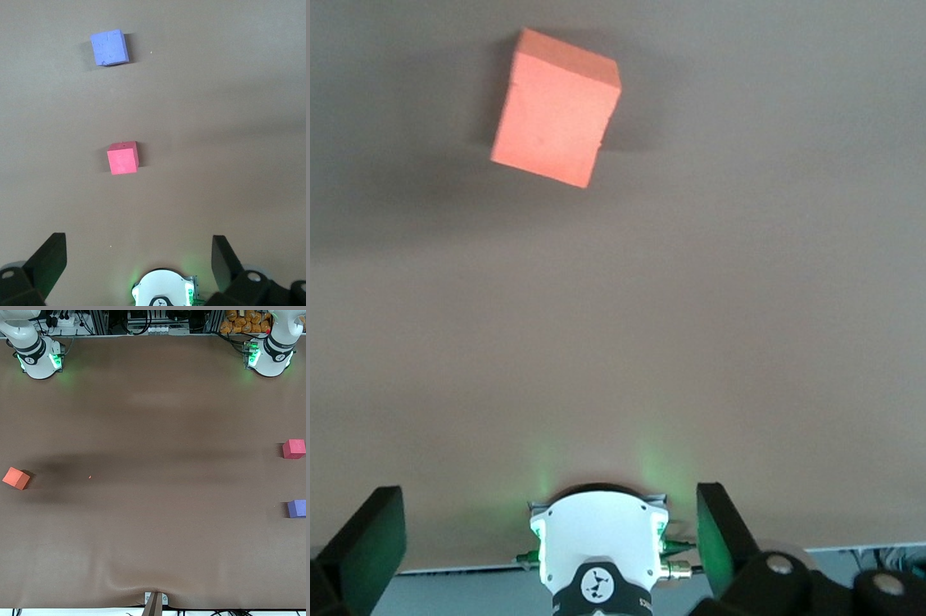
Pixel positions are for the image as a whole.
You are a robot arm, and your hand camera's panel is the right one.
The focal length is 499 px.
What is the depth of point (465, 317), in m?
0.453
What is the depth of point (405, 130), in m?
0.339
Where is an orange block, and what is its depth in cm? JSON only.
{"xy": [553, 108], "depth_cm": 27.4}
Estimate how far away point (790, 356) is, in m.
0.486
